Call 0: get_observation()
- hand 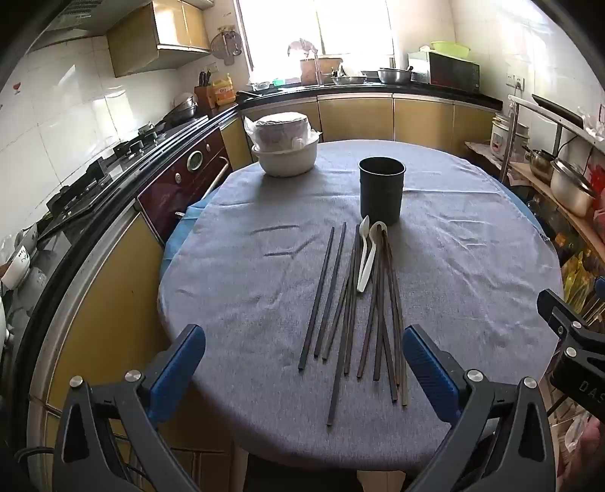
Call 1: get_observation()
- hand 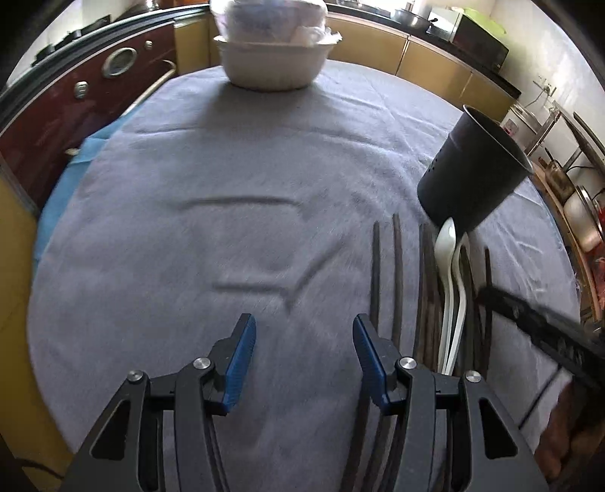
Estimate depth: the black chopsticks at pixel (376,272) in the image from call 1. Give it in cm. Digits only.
15.6
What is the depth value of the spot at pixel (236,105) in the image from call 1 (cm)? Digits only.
23.7
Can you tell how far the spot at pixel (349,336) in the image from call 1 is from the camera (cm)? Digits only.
13.4
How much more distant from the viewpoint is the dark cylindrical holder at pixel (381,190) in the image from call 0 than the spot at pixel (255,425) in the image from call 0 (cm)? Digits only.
14.1
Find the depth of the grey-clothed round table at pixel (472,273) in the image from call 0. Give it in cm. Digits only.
28.7
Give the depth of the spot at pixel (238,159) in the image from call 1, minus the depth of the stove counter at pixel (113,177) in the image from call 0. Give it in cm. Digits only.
-20.5
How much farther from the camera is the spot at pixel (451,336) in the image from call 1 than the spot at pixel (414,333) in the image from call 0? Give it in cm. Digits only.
4.0
